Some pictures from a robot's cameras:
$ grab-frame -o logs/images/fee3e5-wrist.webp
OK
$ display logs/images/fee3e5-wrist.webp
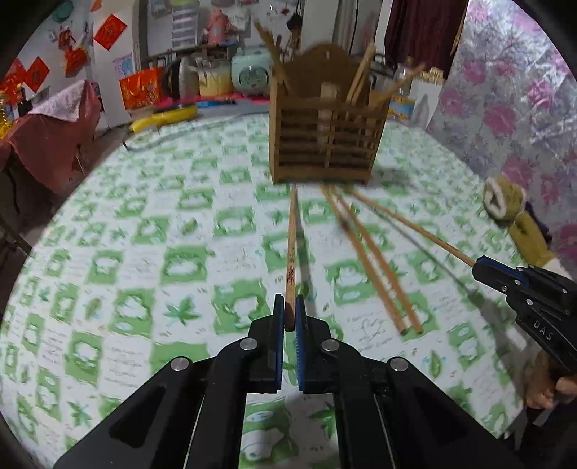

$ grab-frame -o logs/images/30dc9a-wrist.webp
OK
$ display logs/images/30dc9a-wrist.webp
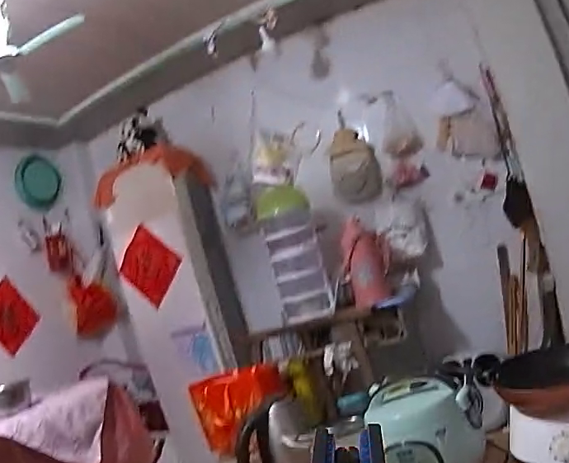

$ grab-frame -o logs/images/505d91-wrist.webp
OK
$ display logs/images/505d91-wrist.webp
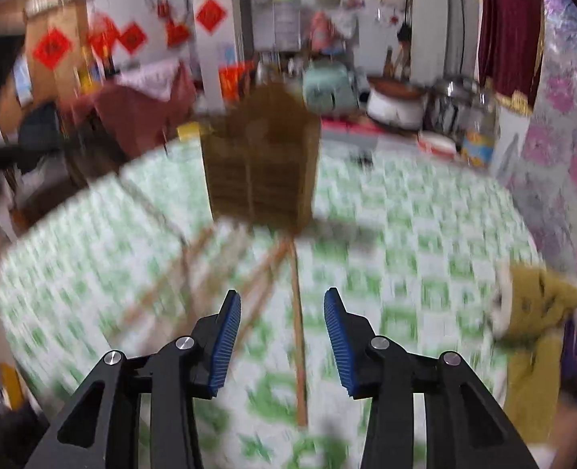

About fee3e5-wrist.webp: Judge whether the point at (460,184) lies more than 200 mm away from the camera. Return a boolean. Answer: true
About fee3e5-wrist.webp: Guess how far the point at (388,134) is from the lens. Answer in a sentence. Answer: The point at (388,134) has a depth from the camera of 520 mm.
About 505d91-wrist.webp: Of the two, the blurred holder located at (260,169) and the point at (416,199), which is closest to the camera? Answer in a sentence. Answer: From the camera's viewpoint, the closer of the blurred holder located at (260,169) and the point at (416,199) is the blurred holder located at (260,169).
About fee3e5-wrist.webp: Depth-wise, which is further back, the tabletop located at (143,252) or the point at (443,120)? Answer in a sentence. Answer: Of the tabletop located at (143,252) and the point at (443,120), the more distant from the viewpoint is the point at (443,120).
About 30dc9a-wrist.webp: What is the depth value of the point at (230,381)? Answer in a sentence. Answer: The range from the camera to the point at (230,381) is 2071 mm.
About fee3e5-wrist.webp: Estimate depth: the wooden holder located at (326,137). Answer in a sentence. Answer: The wooden holder located at (326,137) appears at a camera distance of 248 mm.
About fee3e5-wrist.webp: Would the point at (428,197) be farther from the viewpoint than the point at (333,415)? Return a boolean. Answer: true
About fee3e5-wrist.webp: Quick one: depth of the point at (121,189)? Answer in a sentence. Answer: The estimated depth of the point at (121,189) from the camera is 255 mm.
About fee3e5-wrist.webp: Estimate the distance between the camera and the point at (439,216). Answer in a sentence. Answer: The point at (439,216) lies at roughly 271 mm from the camera.
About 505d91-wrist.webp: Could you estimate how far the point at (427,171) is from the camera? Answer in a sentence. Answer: The estimated depth of the point at (427,171) from the camera is 520 mm.
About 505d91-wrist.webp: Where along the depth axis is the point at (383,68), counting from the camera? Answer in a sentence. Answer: The camera is separated from the point at (383,68) by 1838 mm.
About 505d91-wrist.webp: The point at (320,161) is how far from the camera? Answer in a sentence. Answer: Seen from the camera, the point at (320,161) lies at a depth of 535 mm.
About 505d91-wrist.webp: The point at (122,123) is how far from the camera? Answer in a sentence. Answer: Seen from the camera, the point at (122,123) lies at a depth of 1246 mm.
